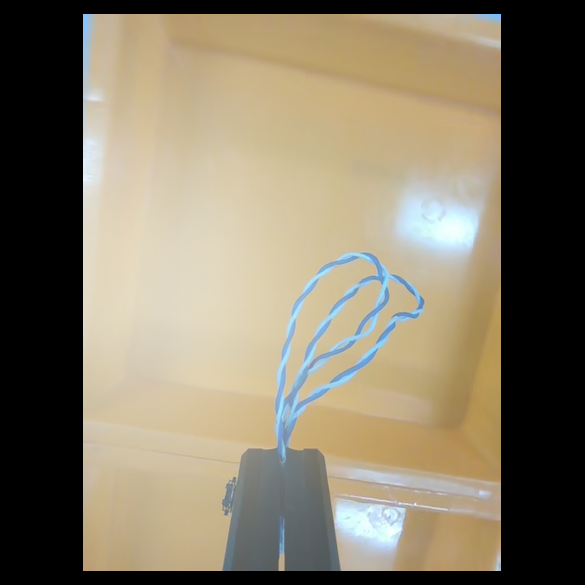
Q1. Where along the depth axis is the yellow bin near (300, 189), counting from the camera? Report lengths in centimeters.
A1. 27.3 cm

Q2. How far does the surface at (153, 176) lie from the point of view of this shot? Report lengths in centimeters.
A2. 26.7 cm

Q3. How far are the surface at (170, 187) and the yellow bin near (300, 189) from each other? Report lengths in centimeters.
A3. 10.2 cm

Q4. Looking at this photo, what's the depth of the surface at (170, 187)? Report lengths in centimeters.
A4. 26.9 cm

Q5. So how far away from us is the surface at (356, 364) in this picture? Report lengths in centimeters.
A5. 29.8 cm

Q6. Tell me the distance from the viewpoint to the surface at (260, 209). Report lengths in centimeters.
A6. 27.4 cm

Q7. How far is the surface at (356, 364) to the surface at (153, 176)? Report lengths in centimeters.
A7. 22.7 cm

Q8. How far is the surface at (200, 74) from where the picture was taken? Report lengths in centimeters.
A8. 25.8 cm

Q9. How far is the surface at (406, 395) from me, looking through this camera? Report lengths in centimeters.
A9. 30.5 cm

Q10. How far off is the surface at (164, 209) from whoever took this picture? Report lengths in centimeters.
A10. 27.1 cm

